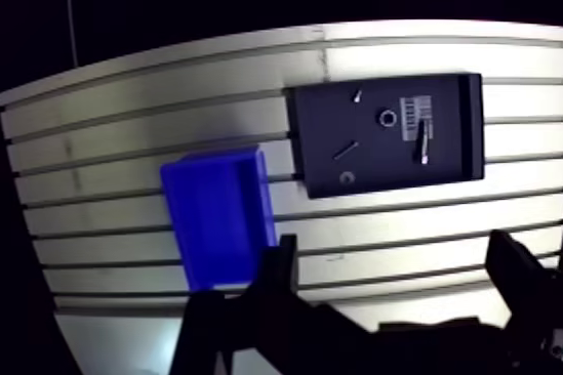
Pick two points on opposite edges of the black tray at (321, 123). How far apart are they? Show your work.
Physical span ≈ 13.0 cm
Opposite edges: (382, 78), (394, 189)
Span in the image = √((394 − 382)² + (189 − 78)²) = 112 px
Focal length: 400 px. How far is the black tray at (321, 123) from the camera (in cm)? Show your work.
Distance from the camera = focal length × physical span / span in the image = 400 × 13.0 / 112 = 46.4 cm
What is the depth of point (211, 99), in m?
0.437
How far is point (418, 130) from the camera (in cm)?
44.2
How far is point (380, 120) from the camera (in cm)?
42.6
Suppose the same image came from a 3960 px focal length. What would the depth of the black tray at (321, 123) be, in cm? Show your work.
Distance from the camera = focal length × physical span / span in the image = 3960 × 13.0 / 112 = 459.6 cm
